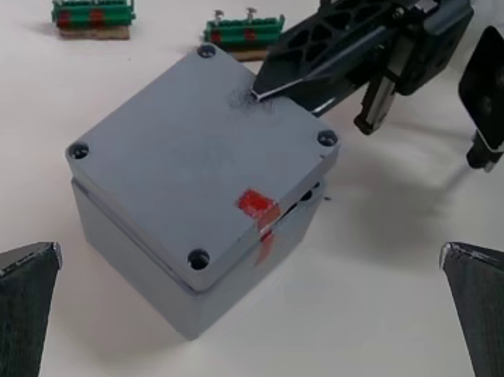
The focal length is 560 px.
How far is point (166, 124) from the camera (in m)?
0.204
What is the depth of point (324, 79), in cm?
21.0
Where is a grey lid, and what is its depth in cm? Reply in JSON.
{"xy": [192, 149], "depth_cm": 19.8}
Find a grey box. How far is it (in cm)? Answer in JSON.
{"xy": [149, 259], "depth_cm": 19.8}
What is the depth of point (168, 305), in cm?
21.6
